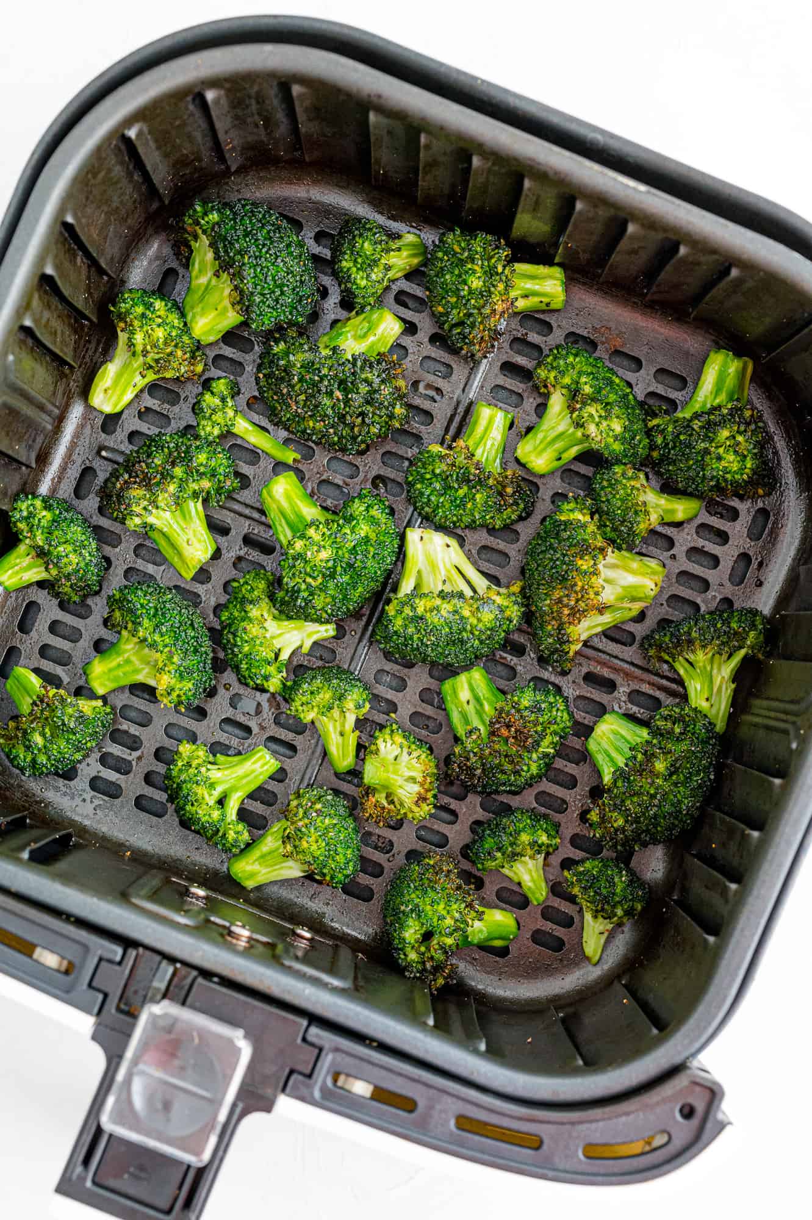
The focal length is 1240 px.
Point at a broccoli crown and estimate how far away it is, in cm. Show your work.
Position in the image: (659, 781)
Edge pixels: (611, 849), (704, 712)
Apparent size = √((704 − 611)² + (849 − 712)²) = 166 px
Real size ≈ 4.8 cm
Depth = focal length × real size / apparent size = 1240 × 4.8 / 166 = 35.9 cm
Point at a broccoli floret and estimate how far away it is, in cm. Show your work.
Position in the image: (581, 582)
Edge pixels: (566, 672), (589, 501)
Apparent size = √((589 − 566)² + (672 − 501)²) = 173 px
Real size ≈ 5.0 cm
Depth = focal length × real size / apparent size = 1240 × 5.0 / 173 = 35.8 cm
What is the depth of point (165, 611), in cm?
35.4
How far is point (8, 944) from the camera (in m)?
0.297
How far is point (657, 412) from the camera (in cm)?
37.0
